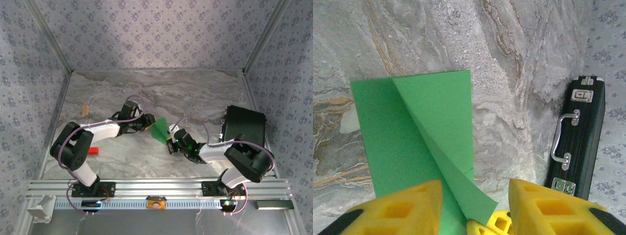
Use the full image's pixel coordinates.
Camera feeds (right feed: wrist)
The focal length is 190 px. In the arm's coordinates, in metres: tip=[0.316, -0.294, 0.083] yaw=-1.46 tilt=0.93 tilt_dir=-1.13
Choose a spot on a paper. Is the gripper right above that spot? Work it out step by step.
Paper: at (420, 142)
Going straight down, the gripper lands at: (402, 158)
Gap right in the image: about 0.015 m
Gap up in the image: about 0.008 m
Image right, in the arm's axes = (cos(yaw), sin(yaw)) = (cos(-1.46), sin(-1.46)) = (0.111, -0.994)
Image up, in the arm's axes = (-sin(yaw), cos(yaw)) = (0.994, 0.111)
Move = gap right * image right + gap up * image up = 0.015 * (0.111, -0.994) + 0.008 * (0.994, 0.111) = (0.010, -0.014) m
Target = tip + move = (0.316, -0.294) + (0.010, -0.014) = (0.326, -0.308) m
Length of the move = sqrt(0.010^2 + (-0.014)^2) = 0.017 m
Lined up (within 0.02 m)? 0.017 < 0.02, so yes
